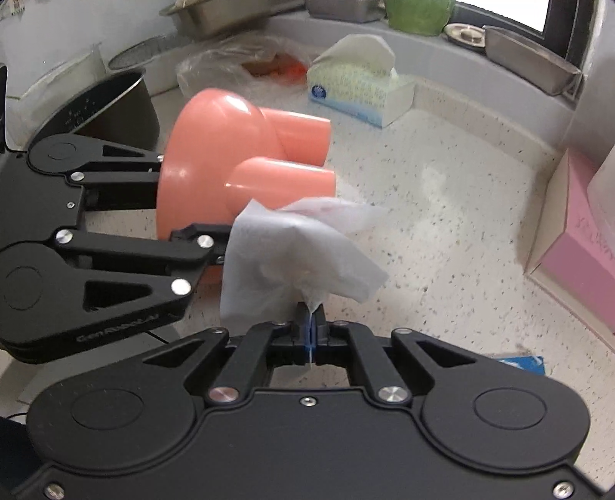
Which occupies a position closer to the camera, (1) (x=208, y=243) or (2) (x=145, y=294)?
(2) (x=145, y=294)

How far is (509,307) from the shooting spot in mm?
199

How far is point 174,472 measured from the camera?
33 mm

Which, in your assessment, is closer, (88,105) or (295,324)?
(295,324)

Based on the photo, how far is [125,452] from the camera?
1.32 inches

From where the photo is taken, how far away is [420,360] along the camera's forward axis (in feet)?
0.22

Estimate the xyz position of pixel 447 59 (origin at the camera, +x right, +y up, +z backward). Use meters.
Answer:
(0.186, 0.254, -0.293)

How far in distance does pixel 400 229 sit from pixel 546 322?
16.7 centimetres

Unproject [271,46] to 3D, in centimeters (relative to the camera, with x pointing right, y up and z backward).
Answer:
(-6.7, 34.4, -40.3)

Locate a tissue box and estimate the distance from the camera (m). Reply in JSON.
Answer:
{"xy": [358, 96], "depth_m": 0.328}

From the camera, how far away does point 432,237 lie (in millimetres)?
244

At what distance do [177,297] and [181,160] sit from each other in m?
0.07

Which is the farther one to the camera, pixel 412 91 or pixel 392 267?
pixel 412 91

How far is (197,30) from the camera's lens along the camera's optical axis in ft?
1.26

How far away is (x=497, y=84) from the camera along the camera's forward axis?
0.27m

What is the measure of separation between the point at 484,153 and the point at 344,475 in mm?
387

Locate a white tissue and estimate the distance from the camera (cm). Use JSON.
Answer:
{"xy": [292, 254], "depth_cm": 11.9}

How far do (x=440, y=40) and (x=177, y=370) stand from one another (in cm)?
46.8

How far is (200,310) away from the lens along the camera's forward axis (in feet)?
0.71
